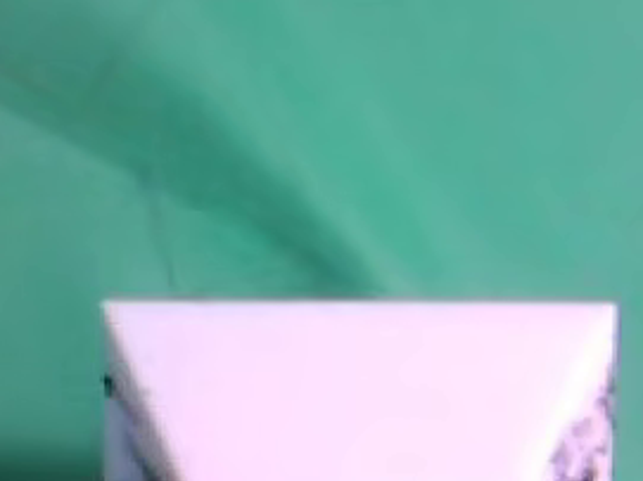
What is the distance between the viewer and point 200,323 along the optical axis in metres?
0.112

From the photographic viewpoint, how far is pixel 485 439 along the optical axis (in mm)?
107

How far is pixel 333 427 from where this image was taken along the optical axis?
106 millimetres

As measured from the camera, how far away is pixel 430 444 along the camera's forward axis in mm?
106

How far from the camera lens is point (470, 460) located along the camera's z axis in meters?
0.105
